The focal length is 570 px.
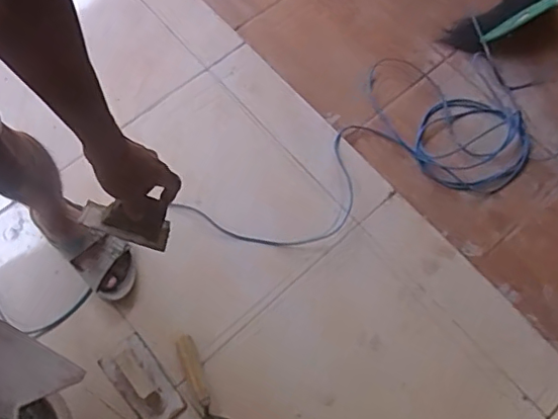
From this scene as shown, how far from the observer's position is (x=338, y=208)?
47.95 inches

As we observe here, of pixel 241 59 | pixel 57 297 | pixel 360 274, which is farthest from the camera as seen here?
pixel 241 59

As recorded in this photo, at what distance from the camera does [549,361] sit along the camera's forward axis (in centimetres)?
117.6

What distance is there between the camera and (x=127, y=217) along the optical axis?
0.662 m

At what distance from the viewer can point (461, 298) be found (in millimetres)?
1187

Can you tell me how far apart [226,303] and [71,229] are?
0.329 meters

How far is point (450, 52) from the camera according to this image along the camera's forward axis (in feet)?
4.613

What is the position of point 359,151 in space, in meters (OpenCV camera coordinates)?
(0.175, -0.131, 1.281)

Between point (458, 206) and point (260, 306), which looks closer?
point (260, 306)

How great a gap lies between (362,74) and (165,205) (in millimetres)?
829

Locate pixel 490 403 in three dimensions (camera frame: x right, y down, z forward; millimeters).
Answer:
(385, 354, 1131)

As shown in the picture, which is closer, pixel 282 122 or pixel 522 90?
pixel 282 122

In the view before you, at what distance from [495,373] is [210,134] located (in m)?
0.732

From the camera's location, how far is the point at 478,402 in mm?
1129

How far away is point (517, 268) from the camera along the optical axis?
1.266 m

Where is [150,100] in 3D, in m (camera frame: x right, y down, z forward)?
(-0.286, -0.241, 1.216)

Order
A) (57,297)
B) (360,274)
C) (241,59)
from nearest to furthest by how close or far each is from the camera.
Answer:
1. (57,297)
2. (360,274)
3. (241,59)

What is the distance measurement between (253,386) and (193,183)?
1.349ft

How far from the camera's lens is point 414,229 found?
1.224m

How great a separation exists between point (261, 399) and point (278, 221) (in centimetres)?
34.5

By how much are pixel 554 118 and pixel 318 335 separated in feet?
2.464

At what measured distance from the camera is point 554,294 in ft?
4.103

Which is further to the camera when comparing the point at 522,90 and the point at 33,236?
the point at 522,90
